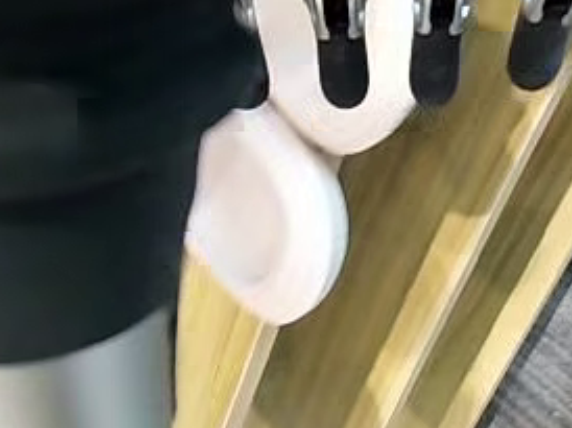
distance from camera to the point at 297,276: 0.27m
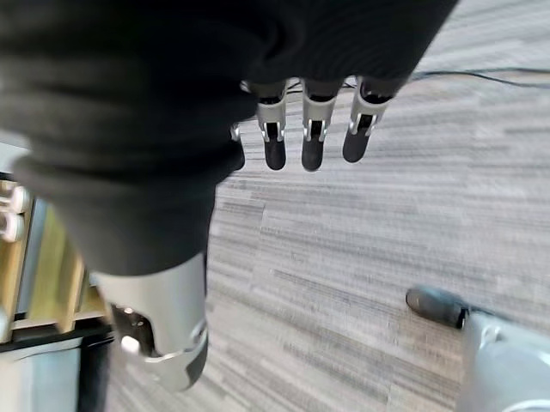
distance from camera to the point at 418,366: 0.54m
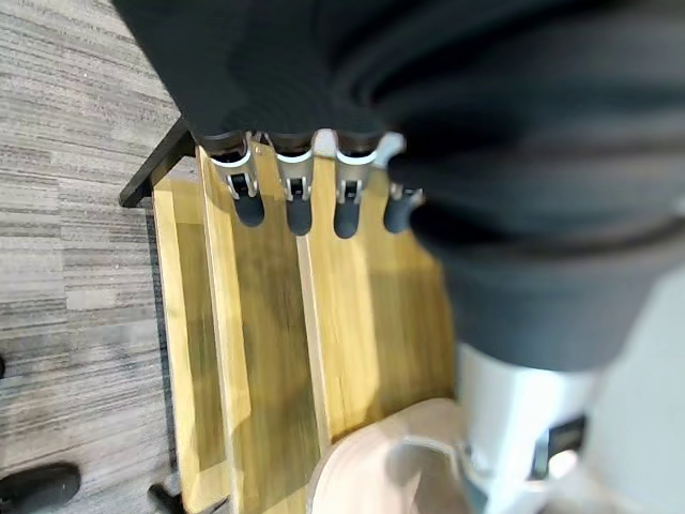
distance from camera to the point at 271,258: 0.45m
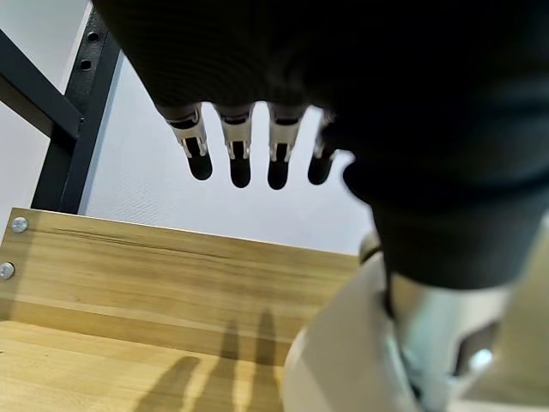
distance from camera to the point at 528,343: 0.13m
